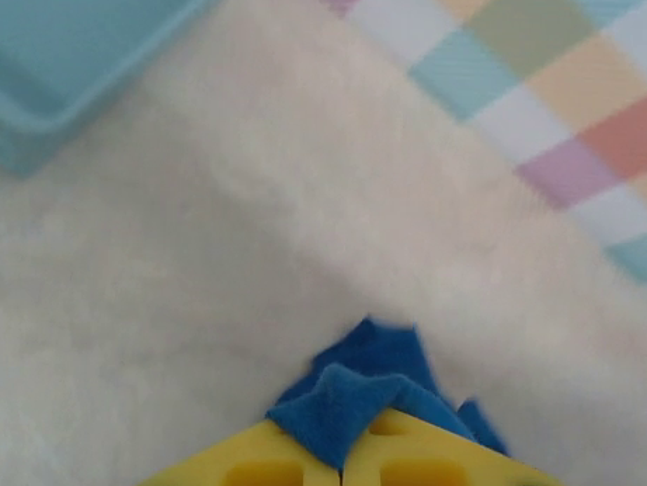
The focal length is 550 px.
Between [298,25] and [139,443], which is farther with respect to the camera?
[298,25]

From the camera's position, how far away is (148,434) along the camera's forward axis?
317 millimetres

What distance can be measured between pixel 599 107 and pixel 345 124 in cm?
26.2

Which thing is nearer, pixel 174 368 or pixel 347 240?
pixel 174 368

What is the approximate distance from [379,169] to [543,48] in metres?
0.197

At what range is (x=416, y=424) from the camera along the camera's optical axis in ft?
0.261

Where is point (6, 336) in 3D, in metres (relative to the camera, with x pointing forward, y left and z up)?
(0.294, 0.167, -0.049)

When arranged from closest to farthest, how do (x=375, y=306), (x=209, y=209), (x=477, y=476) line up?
(x=477, y=476)
(x=209, y=209)
(x=375, y=306)

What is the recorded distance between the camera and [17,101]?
334mm

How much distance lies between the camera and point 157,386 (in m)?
0.329

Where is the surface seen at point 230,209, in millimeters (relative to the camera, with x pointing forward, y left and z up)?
(397, 66, 24)

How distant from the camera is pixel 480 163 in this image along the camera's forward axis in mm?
591

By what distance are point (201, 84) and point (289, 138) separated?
0.081 meters

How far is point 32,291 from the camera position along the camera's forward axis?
30.8 cm

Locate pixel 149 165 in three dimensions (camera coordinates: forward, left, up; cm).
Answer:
(37.2, 11.7, 5.3)

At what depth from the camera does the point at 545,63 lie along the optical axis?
52.0 cm

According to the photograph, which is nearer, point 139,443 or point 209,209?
point 139,443

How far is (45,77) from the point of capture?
34.8 cm

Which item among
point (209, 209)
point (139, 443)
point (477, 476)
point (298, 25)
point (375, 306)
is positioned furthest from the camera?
point (298, 25)

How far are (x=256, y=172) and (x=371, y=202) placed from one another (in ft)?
0.365

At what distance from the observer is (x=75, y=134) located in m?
0.347

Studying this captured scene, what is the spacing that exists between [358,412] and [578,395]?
549mm

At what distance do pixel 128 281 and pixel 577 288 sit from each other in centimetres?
49.3
